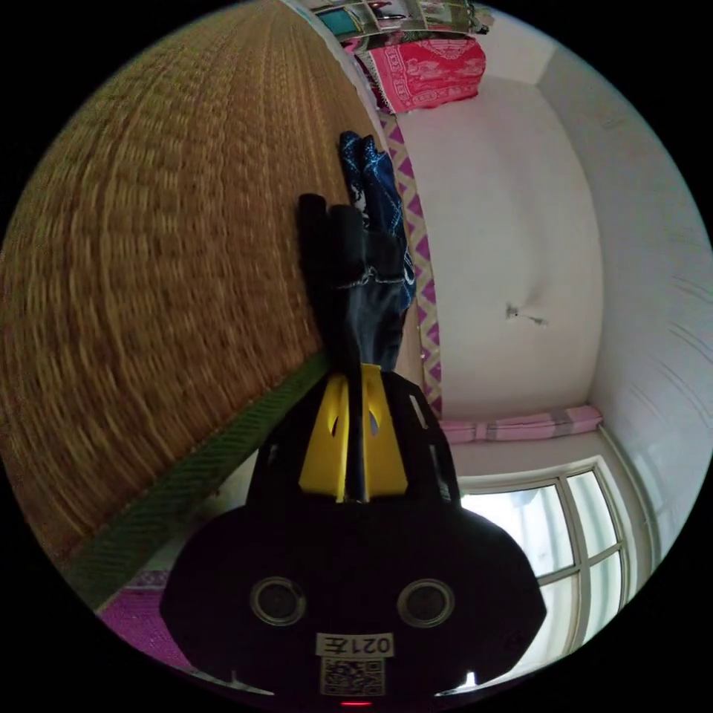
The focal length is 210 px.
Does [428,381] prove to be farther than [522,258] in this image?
Yes

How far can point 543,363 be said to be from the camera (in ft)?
6.345

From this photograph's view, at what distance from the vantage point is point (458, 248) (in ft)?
5.863

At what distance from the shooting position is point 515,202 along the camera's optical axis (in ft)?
4.446

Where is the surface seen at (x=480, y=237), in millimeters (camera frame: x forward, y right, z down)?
(1657, 1197, -1260)

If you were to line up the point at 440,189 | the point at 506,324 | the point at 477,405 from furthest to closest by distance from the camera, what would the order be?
the point at 477,405 > the point at 506,324 > the point at 440,189

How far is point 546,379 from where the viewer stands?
1.983 m

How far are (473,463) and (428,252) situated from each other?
90.61 inches

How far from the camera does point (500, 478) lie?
1.757 meters

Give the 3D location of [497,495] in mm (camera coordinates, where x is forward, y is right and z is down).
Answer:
(1690, 1475, 1410)

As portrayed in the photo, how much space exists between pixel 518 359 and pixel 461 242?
146.6 centimetres

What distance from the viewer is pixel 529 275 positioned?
1.634m

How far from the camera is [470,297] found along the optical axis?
6.449 ft

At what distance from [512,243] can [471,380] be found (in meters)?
1.623

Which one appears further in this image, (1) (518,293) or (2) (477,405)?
(2) (477,405)

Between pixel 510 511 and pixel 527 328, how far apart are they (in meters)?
1.972

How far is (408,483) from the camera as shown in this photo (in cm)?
6.3

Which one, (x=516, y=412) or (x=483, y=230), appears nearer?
(x=483, y=230)

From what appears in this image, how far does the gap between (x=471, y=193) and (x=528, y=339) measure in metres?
1.666

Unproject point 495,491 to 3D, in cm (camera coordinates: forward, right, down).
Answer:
(170.6, 145.1, 135.5)

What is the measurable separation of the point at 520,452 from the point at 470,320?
1645 mm

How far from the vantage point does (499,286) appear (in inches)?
70.94

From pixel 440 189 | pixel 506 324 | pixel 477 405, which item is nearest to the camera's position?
pixel 440 189
